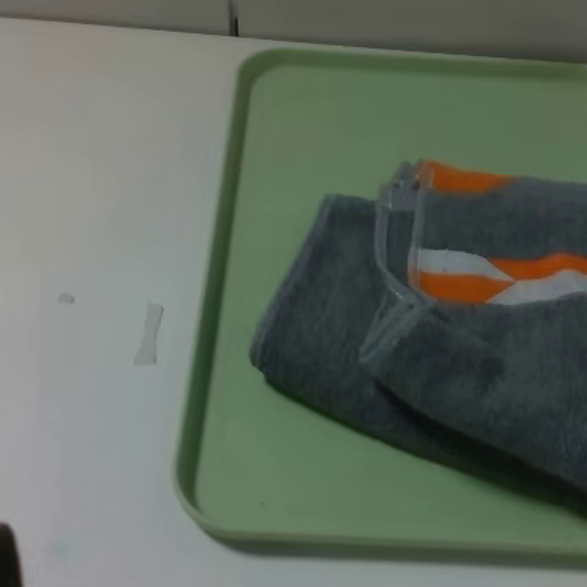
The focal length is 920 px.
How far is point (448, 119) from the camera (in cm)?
59.7
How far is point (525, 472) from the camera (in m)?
0.430
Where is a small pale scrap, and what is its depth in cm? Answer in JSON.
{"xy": [149, 345], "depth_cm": 46.4}
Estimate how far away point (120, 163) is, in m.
0.548
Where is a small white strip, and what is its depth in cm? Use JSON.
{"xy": [431, 261], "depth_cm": 47.0}
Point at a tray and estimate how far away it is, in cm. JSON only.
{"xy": [273, 473], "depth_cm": 42.1}
